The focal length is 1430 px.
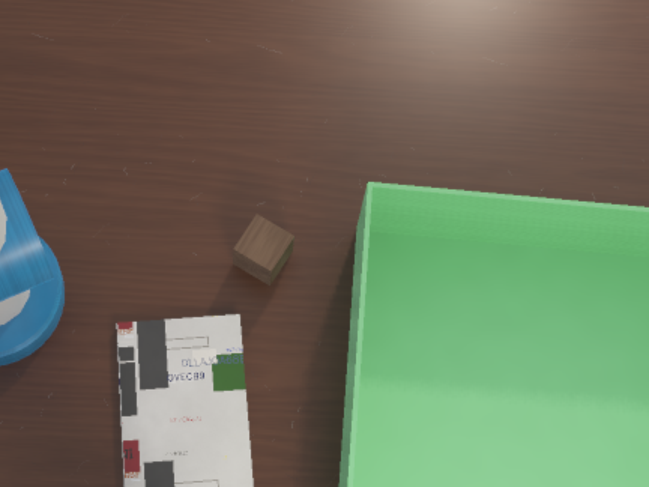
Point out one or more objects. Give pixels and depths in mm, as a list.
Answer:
- book (184,409): 1380 mm
- cube (263,250): 1409 mm

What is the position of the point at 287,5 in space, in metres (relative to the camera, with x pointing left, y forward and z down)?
(0.040, 1.557, -0.259)

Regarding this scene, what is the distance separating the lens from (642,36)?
1571 millimetres

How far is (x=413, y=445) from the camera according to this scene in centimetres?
139.2

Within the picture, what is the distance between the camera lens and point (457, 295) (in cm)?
144.9

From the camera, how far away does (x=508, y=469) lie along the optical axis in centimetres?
139.0

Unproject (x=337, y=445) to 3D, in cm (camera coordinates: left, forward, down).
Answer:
(-1.2, 139.0, 19.5)

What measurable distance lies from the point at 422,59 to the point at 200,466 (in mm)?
501

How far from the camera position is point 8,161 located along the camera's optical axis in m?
1.471

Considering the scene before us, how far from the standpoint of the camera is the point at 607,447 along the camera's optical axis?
140.5cm

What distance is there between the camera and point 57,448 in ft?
4.497

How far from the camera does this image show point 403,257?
4.789 feet
